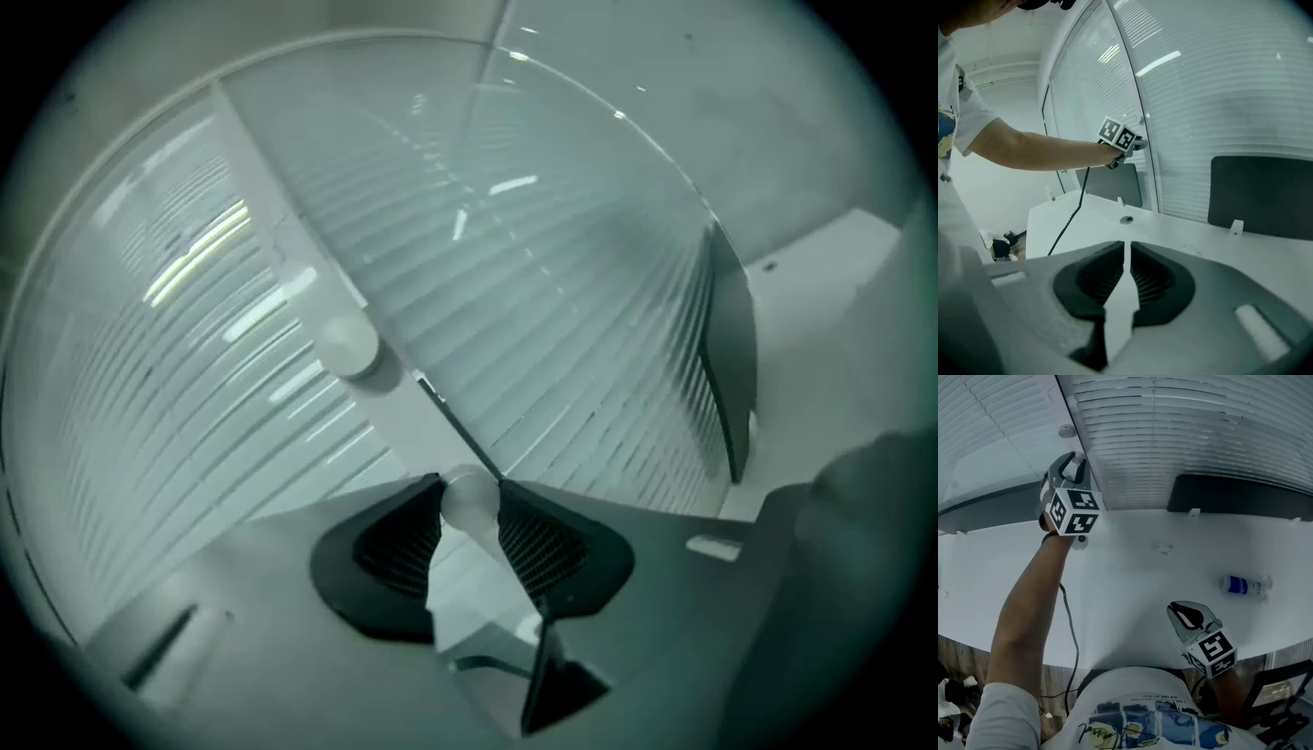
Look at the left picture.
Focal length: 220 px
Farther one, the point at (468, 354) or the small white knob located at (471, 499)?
the point at (468, 354)
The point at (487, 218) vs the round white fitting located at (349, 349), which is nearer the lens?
the round white fitting located at (349, 349)
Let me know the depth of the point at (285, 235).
around 10.1 cm
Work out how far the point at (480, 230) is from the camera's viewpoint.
around 15.8 cm
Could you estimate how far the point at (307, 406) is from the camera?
around 10.3 cm
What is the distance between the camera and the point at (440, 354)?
around 13.0 cm
